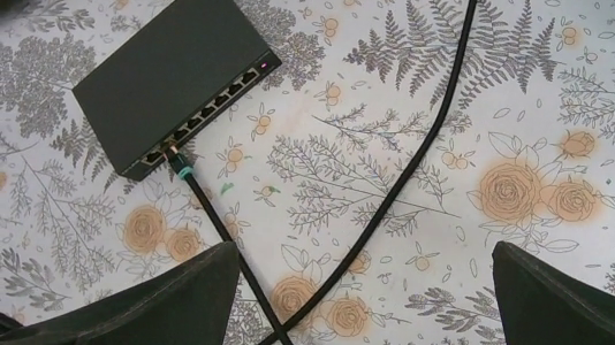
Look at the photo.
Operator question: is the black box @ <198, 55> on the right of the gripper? No
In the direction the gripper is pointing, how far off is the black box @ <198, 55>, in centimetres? 23.7cm or so.
